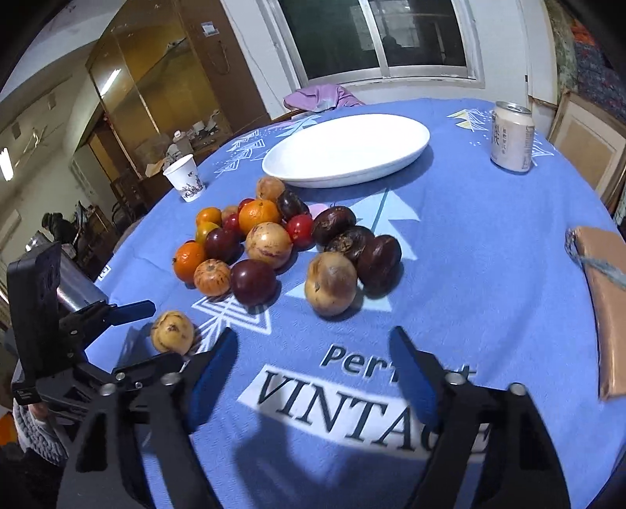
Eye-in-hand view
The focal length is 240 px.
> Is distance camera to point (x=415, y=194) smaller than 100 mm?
No
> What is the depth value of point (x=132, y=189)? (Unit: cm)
147.6 cm
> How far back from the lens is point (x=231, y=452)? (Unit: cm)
12.1 cm
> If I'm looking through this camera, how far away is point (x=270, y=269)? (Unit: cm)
19.9 cm
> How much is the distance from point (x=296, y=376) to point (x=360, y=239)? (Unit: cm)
11.6 cm
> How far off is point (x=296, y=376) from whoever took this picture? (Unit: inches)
6.0 in
